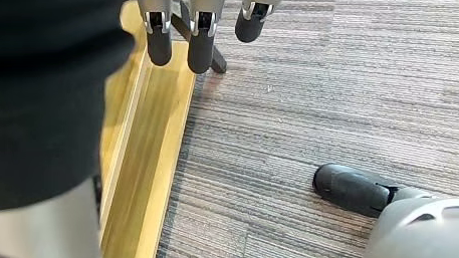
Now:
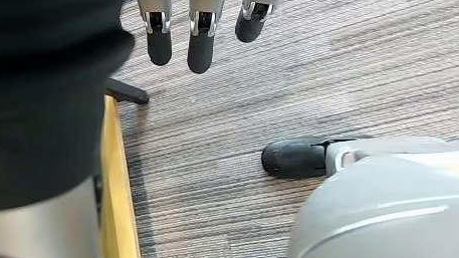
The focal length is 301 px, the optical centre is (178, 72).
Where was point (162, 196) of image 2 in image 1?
[202, 163]
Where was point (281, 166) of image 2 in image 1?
[333, 189]
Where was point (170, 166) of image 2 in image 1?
[220, 140]
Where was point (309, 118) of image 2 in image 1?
[384, 158]
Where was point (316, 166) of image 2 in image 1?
[373, 205]
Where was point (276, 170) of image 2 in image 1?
[326, 191]
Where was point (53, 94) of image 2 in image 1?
on the gripper
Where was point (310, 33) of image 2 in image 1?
[425, 75]
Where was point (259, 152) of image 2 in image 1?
[315, 166]
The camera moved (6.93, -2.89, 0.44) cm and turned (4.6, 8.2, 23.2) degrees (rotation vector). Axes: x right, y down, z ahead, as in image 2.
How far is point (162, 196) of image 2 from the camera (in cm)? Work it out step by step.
Same point in image 1: (202, 163)
Lens distortion: small
Without the rotation = (202, 163) rotated by (-4.6, -8.2, -23.2) degrees = (199, 180)
Parallax in x = 199 - 162 = 37 px
Pixels from centre = 199 - 178 = 21 px
Depth = (focal length · move right - pixels from centre · move ahead) / parallax = (301 · 6.93 - 21 · 0.44) / 37 = (2085.93 - 9.24) / 37 = 2076.69 / 37 = 56.1 cm
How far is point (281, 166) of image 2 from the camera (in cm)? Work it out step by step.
Same point in image 1: (333, 189)
Lens distortion: small
Without the rotation = (333, 189) rotated by (-4.6, -8.2, -23.2) degrees = (322, 148)
Parallax in x = 322 - 281 = 41 px
Pixels from centre = 322 - 178 = 144 px
Depth = (focal length · move right - pixels from centre · move ahead) / parallax = (301 · 6.93 - 144 · 0.44) / 41 = (2085.93 - 63.36) / 41 = 2022.57 / 41 = 49.3 cm
